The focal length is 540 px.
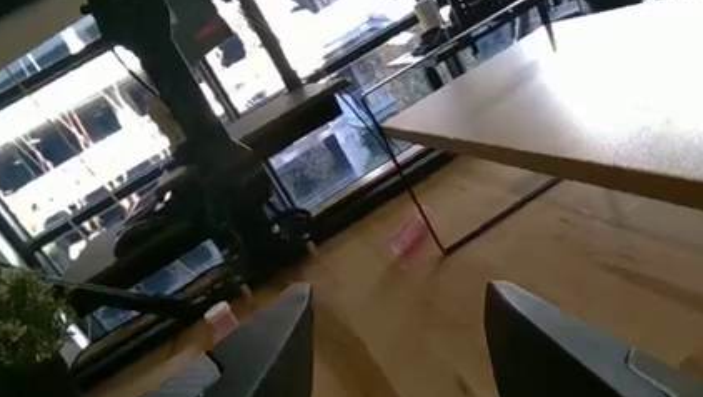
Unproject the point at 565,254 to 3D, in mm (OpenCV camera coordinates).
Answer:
(175, 46, 439)

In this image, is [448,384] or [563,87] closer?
[563,87]

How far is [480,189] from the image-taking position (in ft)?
2.138

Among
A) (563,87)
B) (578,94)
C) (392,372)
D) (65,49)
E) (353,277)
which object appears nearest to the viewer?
(578,94)

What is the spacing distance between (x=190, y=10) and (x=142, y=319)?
62.5 centimetres

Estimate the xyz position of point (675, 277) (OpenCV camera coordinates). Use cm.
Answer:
(21.6, 5.3, 35.4)

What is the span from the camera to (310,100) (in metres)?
1.133

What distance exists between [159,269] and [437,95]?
0.772 metres

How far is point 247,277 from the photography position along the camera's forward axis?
0.738 m

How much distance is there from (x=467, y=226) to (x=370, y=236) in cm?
14.7

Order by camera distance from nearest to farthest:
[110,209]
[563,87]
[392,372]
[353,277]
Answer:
[563,87]
[392,372]
[353,277]
[110,209]

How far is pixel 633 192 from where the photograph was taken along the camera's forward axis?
0.198 meters

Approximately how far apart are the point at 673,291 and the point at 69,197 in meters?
3.656

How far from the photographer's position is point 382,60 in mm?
3541

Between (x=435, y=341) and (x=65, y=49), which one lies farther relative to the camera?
(x=65, y=49)

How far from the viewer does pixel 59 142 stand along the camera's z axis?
332.9 cm

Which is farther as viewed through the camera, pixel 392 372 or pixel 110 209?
pixel 110 209

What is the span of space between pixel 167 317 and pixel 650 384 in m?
0.762

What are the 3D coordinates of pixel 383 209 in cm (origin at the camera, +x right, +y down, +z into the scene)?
(4.6, 1.5, 75.2)

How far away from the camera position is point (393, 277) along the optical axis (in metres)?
0.556

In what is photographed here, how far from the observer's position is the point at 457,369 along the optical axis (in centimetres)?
38.1

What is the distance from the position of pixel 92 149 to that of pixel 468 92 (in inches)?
134.93

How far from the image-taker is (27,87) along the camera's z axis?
3.197 meters
